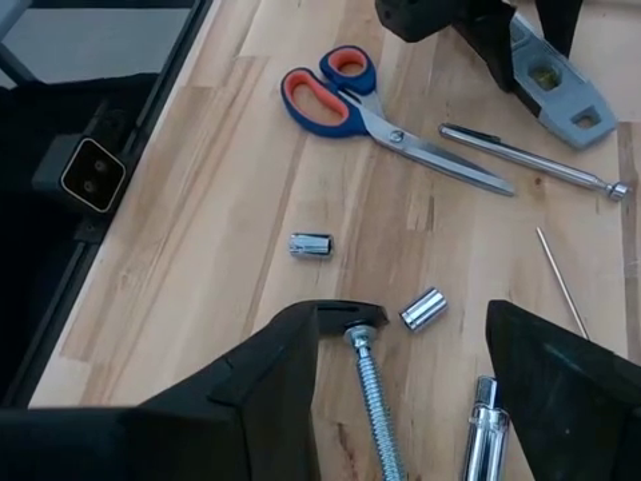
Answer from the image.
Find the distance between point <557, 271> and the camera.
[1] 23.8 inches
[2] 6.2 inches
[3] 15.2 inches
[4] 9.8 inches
4
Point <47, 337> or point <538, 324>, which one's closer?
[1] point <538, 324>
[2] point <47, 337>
1
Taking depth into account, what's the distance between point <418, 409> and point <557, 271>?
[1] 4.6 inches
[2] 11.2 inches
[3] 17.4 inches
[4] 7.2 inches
1
